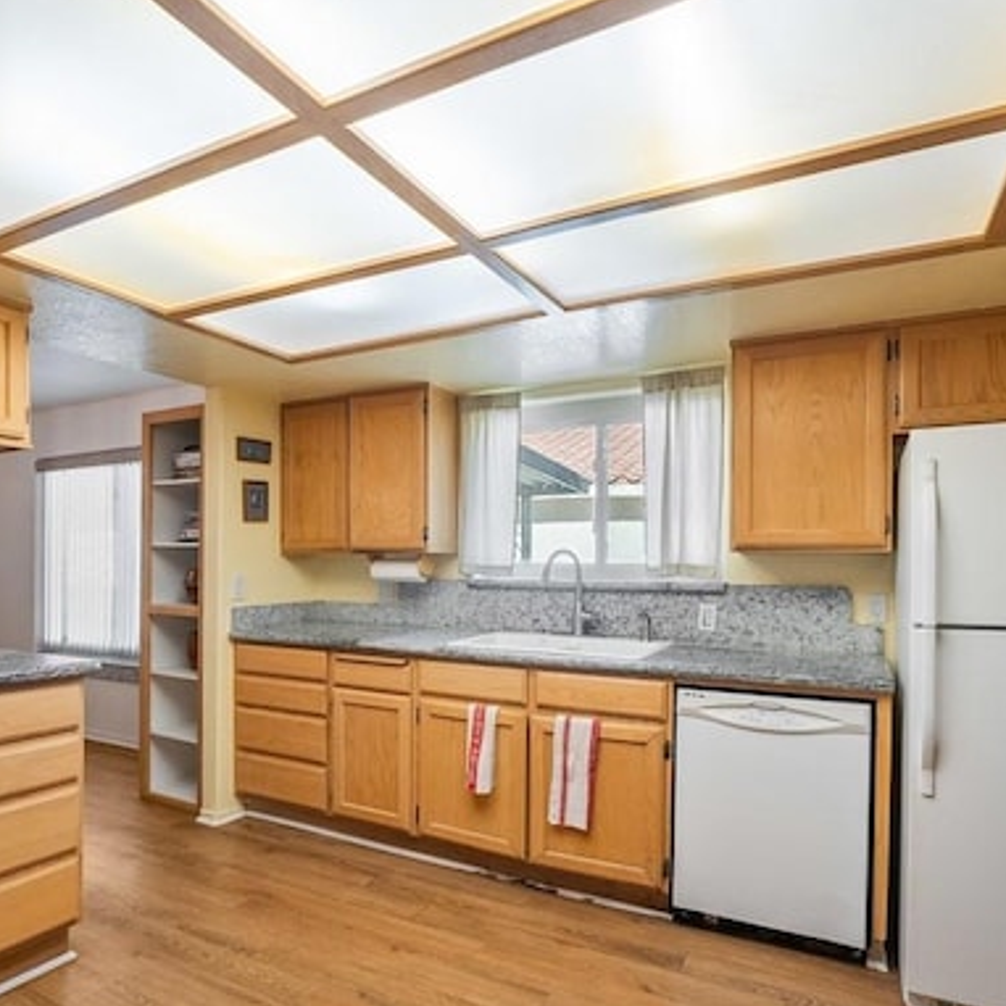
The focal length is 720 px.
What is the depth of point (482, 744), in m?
2.756
